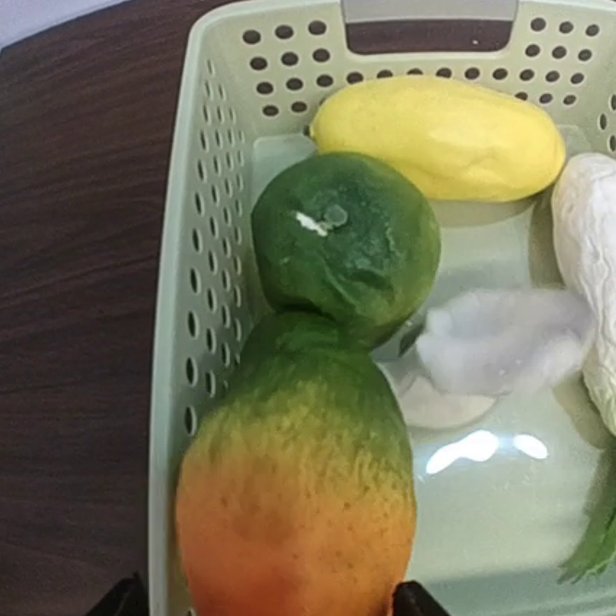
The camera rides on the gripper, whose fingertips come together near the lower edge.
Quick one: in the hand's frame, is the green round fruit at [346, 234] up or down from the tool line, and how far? 0.058 meters up
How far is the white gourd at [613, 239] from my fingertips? 0.174 meters
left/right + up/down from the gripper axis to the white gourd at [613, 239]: 0.132 meters right and 0.065 meters up
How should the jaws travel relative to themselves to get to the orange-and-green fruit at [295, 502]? 0.005 meters right, 0.023 meters up and 0.008 meters forward
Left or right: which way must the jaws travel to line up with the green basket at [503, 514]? right
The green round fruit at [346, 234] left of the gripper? no
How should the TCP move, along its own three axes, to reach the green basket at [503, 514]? 0.095 meters right, 0.044 meters down and 0.069 meters forward
